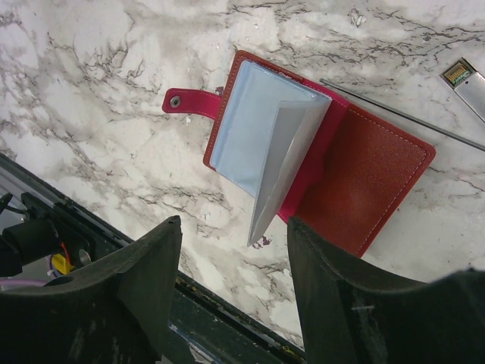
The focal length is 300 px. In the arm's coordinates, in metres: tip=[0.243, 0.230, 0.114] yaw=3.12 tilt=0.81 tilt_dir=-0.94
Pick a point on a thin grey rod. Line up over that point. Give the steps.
Thin grey rod: at (394, 114)
Where the gripper would land: (302, 183)
Offset right in the image ≈ 0.057 m
Offset up in the image ≈ 0.050 m
Image right, in the arm's axes = (cos(yaw), sin(yaw)) = (cos(3.12), sin(3.12)) = (-1.000, 0.022)
Image up, in the arm's axes = (-sin(yaw), cos(yaw)) = (-0.022, -1.000)
Move = offset right × image right + offset up × image up = 0.057 × (-1.000, 0.022) + 0.050 × (-0.022, -1.000) = (-0.058, -0.049) m
Goal = tip + move = (0.243, 0.230) + (-0.058, -0.049) = (0.185, 0.181) m
Distance to move = √((-0.058)² + (-0.049)²) = 0.076 m
Lined up already (within 0.02 m)? 0.076 ≥ 0.02, so no
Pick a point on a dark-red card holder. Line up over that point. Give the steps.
Dark-red card holder: at (364, 182)
Where the gripper would land: (302, 183)
Offset right in the image ≈ 0.044 m
Offset up in the image ≈ 0.006 m
Image right, in the arm's axes = (cos(yaw), sin(yaw)) = (cos(3.12), sin(3.12)) = (-1.000, 0.022)
Image up, in the arm's axes = (-sin(yaw), cos(yaw)) = (-0.022, -1.000)
Move = offset right × image right + offset up × image up = 0.044 × (-1.000, 0.022) + 0.006 × (-0.022, -1.000) = (-0.044, -0.005) m
Goal = tip + move = (0.243, 0.230) + (-0.044, -0.005) = (0.199, 0.225) m
Distance to move = √((-0.044)² + (-0.005)²) = 0.044 m
Lined up already (within 0.02 m)? 0.044 ≥ 0.02, so no
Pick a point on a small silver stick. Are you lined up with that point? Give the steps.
Small silver stick: at (464, 79)
Where the gripper would land: (302, 183)
Offset right in the image ≈ 0.091 m
Offset up in the image ≈ 0.069 m
Image right, in the arm's axes = (cos(yaw), sin(yaw)) = (cos(3.12), sin(3.12)) = (-1.000, 0.022)
Image up, in the arm's axes = (-sin(yaw), cos(yaw)) = (-0.022, -1.000)
Move = offset right × image right + offset up × image up = 0.091 × (-1.000, 0.022) + 0.069 × (-0.022, -1.000) = (-0.093, -0.067) m
Goal = tip + move = (0.243, 0.230) + (-0.093, -0.067) = (0.150, 0.163) m
Distance to move = √((-0.093)² + (-0.067)²) = 0.115 m
Lined up (within 0.02 m)? 0.115 ≥ 0.02, so no
